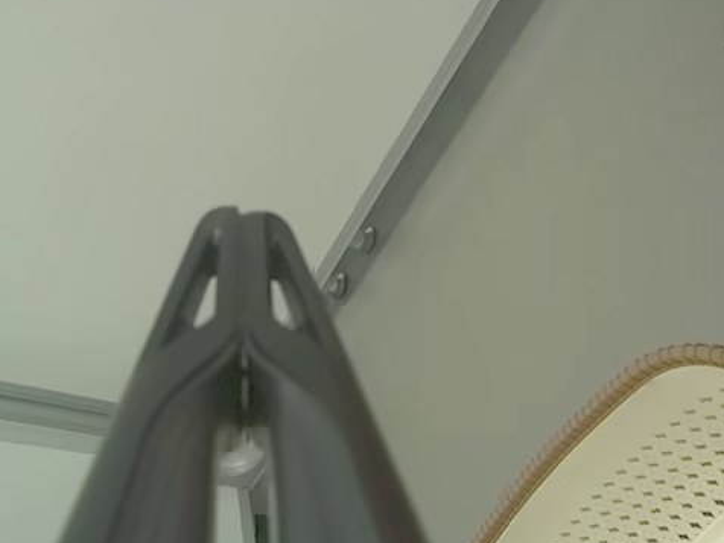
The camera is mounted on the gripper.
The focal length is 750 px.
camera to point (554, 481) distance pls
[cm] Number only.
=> 51.4
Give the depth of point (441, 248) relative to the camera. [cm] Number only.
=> 91.9
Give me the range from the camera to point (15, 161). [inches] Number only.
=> 31.2
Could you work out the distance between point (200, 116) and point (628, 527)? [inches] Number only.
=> 21.8
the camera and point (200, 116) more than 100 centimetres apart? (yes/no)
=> No.
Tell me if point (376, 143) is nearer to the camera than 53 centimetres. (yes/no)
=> No.
